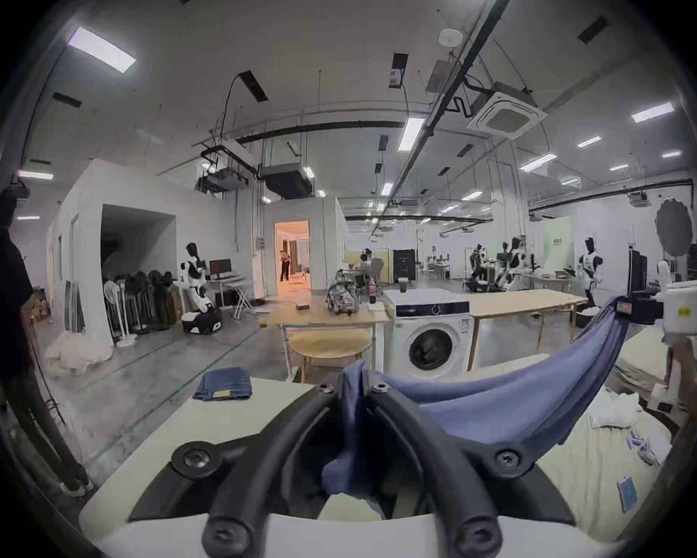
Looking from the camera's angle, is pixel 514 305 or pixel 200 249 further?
pixel 200 249

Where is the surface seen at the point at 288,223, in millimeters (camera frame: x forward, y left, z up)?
(6462, 1925, 1799)

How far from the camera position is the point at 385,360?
62.18 inches

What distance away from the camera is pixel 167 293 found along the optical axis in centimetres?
340.2

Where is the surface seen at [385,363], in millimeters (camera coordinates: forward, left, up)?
(1584, -299, -675)

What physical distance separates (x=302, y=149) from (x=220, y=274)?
5330 mm

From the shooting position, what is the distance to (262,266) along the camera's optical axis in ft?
20.862

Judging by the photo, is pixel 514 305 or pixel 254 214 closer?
pixel 514 305

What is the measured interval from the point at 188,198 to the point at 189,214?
0.432 meters

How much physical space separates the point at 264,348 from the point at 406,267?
6544mm

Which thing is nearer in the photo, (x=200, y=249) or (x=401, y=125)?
(x=401, y=125)

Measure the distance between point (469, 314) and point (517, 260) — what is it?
335.6 centimetres

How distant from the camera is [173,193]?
343.6 cm

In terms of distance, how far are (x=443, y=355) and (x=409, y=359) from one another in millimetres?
293

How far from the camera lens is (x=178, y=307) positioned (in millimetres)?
3668

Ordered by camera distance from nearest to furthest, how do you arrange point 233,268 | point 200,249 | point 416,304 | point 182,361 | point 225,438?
point 225,438 < point 416,304 < point 182,361 < point 200,249 < point 233,268

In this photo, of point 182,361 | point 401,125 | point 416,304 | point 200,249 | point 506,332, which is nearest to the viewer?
point 416,304

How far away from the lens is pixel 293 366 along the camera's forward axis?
6.965 ft

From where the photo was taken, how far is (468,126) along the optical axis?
2476mm

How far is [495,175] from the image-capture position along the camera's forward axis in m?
5.367

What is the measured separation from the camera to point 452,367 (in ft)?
4.771

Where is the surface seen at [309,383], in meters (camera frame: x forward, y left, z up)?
(1.860, 0.381, -1.014)

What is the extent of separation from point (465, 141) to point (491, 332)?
6.718 meters
